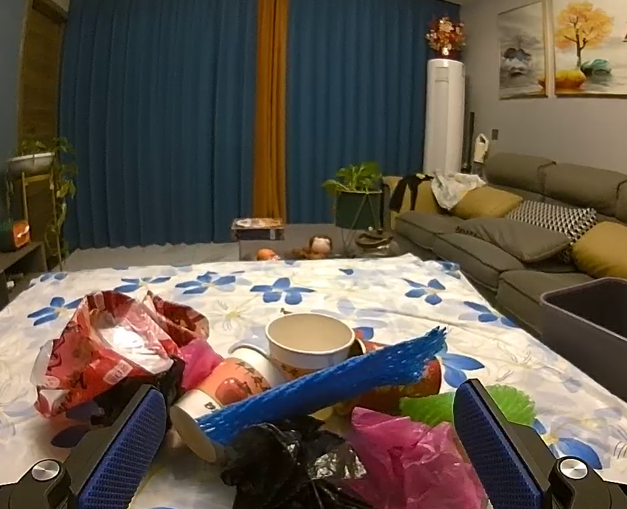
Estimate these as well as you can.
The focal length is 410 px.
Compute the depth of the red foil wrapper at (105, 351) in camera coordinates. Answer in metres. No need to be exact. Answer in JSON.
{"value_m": 0.3}

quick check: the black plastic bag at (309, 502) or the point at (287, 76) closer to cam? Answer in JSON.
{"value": "black plastic bag at (309, 502)"}

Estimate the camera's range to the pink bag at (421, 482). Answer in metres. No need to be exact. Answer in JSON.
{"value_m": 0.2}

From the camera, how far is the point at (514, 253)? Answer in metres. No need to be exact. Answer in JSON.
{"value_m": 1.8}

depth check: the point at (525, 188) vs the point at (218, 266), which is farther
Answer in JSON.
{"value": "point at (525, 188)"}

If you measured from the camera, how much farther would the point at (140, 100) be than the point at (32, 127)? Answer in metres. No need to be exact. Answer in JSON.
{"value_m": 0.6}

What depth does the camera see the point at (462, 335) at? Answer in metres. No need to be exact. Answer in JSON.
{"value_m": 0.5}

